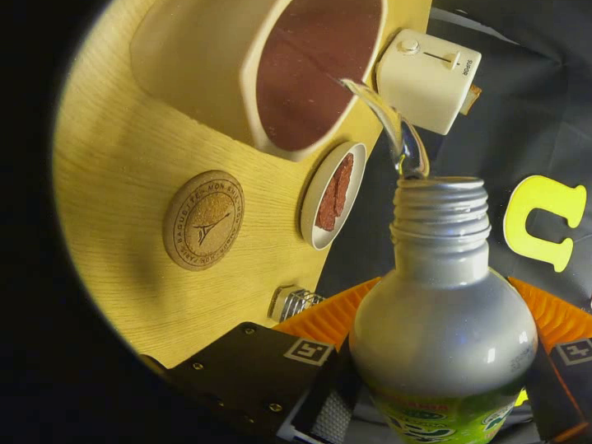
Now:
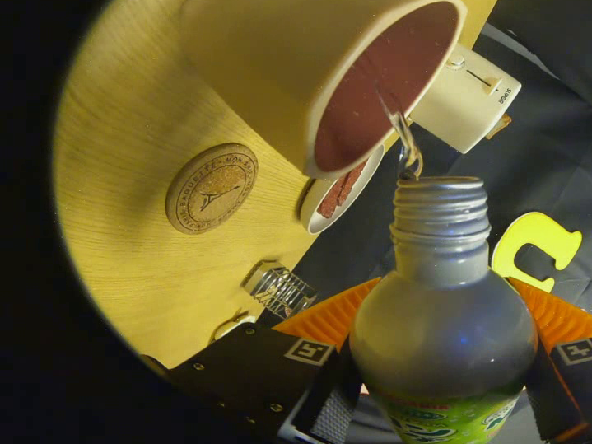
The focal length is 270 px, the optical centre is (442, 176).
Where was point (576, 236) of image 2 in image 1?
[580, 191]
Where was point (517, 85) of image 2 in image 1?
[477, 55]
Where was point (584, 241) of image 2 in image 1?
[589, 194]
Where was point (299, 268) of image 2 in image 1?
[319, 287]
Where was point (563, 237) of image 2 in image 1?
[567, 194]
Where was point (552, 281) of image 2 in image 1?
[569, 241]
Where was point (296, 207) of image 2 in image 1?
[296, 226]
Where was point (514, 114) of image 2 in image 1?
[482, 84]
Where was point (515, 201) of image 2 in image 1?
[510, 170]
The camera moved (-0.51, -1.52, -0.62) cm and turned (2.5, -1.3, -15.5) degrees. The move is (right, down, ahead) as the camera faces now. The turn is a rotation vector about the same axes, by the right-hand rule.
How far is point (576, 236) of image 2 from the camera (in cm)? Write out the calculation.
Match in image 1: (580, 191)
Lens distortion: too large to triangulate
Estimated depth ≈ 85.5 cm
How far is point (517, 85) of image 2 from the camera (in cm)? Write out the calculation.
Match in image 1: (477, 55)
Lens distortion: too large to triangulate
Estimated depth ≈ 44.2 cm
